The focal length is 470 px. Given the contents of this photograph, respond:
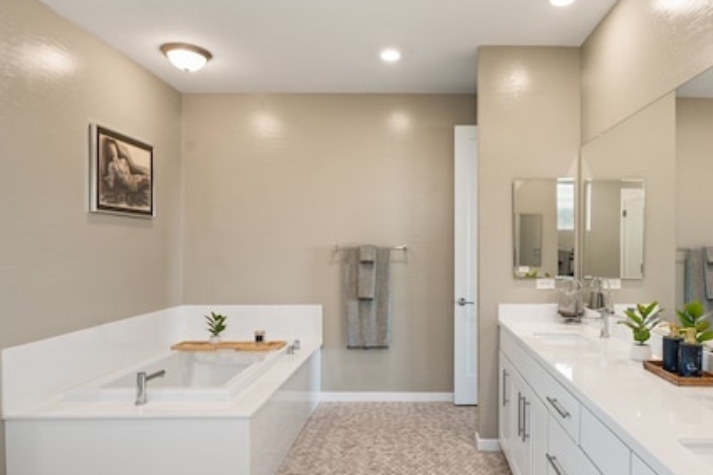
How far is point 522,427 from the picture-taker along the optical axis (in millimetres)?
2297

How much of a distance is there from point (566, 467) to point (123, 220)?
3.22 m

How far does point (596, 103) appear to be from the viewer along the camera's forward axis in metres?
2.67

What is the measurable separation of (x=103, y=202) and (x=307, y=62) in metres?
1.65

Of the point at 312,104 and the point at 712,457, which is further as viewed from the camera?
the point at 312,104

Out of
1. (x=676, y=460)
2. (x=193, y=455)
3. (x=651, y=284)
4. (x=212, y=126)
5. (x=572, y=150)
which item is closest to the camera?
(x=676, y=460)

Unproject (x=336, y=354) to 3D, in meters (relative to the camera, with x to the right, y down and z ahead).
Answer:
(-0.15, 1.02, 4.16)

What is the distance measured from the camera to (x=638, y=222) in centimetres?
216

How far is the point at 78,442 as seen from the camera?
8.34ft

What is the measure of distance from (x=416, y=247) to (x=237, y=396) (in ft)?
6.46

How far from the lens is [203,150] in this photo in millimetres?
4334

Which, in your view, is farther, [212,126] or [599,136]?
[212,126]

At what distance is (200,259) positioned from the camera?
14.2 feet

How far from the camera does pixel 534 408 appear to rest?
207 cm

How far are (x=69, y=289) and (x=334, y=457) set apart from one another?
6.14ft

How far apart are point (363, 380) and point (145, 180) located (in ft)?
7.70

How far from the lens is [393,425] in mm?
3499

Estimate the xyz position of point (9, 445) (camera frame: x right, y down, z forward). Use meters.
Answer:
(-1.69, 1.03, 2.58)

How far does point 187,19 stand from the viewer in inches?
115

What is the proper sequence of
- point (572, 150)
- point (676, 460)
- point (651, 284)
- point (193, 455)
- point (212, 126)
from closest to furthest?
point (676, 460), point (651, 284), point (193, 455), point (572, 150), point (212, 126)

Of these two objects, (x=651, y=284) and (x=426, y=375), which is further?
(x=426, y=375)

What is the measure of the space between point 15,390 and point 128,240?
124 cm

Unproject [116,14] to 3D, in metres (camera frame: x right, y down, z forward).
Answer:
(-1.34, -1.27, 2.93)
